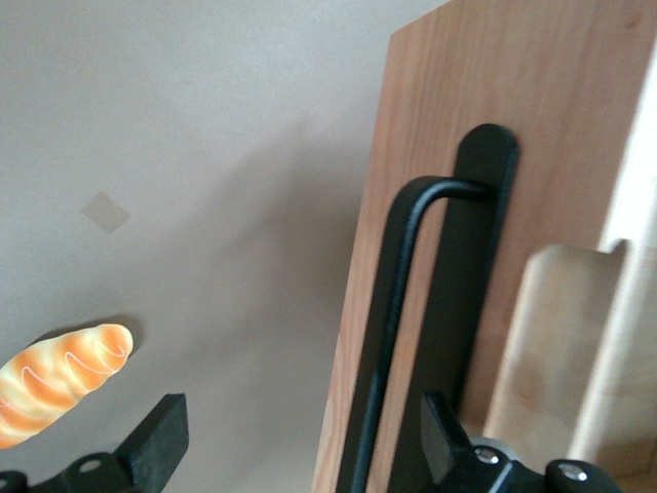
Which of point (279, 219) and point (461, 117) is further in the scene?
point (279, 219)

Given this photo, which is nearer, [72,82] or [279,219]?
[72,82]

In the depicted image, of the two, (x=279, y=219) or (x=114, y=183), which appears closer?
(x=114, y=183)

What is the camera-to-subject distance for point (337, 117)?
1.263 feet

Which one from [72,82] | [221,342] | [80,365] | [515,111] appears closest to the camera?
[515,111]

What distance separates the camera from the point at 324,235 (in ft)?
1.343

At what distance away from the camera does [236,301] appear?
0.391 m

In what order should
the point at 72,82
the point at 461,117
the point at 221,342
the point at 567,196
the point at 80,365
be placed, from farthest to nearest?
the point at 221,342, the point at 80,365, the point at 72,82, the point at 461,117, the point at 567,196

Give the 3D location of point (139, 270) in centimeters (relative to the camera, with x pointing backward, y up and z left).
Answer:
(-35.2, -1.6, 17.1)

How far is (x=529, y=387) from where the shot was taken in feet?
0.444

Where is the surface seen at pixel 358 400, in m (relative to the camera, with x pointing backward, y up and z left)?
(-0.161, -0.060, -0.011)

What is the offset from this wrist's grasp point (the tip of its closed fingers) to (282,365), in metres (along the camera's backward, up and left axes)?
(-0.263, -0.068, 0.040)

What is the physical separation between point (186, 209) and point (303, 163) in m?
0.116

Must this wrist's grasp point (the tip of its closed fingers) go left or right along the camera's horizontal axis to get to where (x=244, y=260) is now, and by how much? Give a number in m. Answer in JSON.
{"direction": "left", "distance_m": 0.071}

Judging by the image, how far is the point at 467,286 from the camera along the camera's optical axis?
15.1 centimetres

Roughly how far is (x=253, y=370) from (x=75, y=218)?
218 mm

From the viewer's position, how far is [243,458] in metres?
0.435

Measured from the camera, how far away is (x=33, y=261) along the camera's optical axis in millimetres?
321

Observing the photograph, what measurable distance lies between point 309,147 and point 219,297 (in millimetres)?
168

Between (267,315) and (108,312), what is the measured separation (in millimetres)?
144

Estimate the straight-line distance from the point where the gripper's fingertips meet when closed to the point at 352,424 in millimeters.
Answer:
29

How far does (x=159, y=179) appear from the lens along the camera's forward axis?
1.117ft

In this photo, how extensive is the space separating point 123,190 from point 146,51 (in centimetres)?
11.3

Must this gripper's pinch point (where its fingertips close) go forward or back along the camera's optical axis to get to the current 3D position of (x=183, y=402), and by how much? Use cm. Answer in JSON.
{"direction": "back", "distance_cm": 2.0}

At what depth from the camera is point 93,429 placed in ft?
1.212

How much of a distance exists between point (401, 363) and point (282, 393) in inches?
11.08

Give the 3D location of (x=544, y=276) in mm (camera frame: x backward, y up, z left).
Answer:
(-128, -8, -69)
